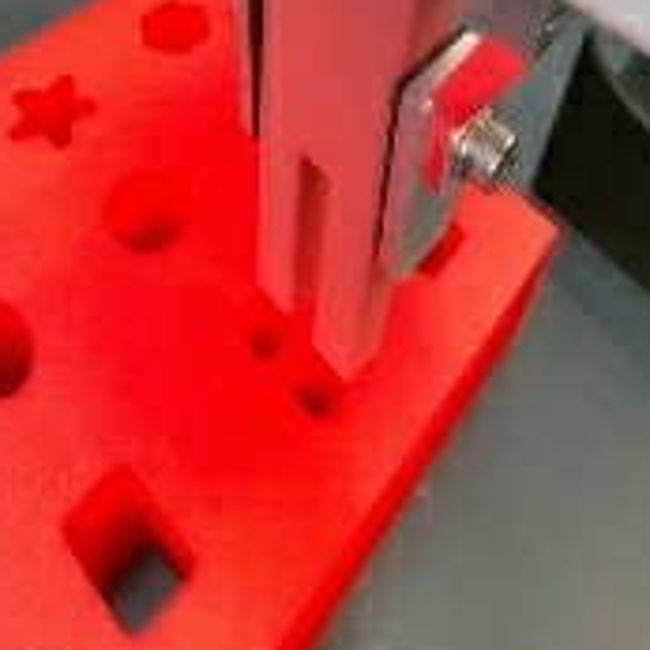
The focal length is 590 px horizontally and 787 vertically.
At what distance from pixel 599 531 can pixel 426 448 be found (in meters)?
0.078

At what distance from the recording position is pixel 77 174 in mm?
234

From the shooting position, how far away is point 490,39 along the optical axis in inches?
3.93

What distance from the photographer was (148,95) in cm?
25.9

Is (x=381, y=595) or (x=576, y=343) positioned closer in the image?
(x=381, y=595)

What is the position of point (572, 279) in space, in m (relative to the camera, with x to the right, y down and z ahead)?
(0.124, -0.017, 0.298)

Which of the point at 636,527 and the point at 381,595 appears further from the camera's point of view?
the point at 636,527

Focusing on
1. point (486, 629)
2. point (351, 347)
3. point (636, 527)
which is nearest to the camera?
point (351, 347)

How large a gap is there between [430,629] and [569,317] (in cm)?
13.6

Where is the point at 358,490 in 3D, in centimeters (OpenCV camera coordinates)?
(1.0, 3.8, 18.4)

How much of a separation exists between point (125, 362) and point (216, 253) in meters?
0.046

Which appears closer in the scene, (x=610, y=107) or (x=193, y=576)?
(x=193, y=576)

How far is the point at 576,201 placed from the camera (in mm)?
307

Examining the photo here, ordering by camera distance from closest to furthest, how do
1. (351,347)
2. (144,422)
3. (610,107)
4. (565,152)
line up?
(351,347) < (144,422) < (610,107) < (565,152)

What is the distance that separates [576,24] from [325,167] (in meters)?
0.349

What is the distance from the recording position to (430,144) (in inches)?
4.27

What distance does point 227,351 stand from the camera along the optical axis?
0.202 metres

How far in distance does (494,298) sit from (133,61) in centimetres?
18.2

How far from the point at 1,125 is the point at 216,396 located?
14.1 cm

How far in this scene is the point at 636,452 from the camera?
0.841ft

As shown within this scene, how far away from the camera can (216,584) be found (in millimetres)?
167

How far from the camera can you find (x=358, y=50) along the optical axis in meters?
0.111

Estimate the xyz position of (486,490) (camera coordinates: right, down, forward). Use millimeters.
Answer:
(65, 50, 242)
